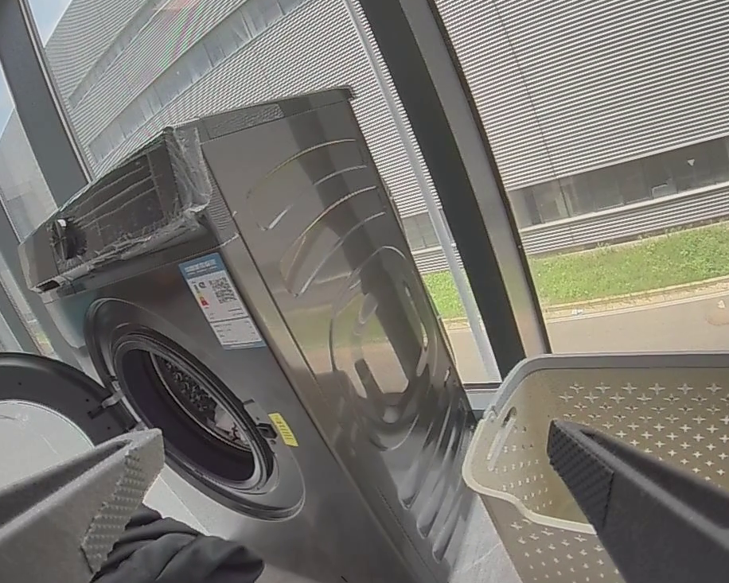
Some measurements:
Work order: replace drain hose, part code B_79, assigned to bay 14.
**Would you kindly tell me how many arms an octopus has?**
Eight arms

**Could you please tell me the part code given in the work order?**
The part code is B_79.

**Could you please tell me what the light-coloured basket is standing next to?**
The basket is next to the washing machine.

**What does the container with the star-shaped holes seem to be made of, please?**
Beige plastic

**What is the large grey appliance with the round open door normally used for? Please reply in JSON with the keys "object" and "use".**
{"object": "washing machine", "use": "washing clothes and other laundry"}

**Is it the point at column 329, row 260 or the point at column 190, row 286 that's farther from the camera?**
the point at column 329, row 260

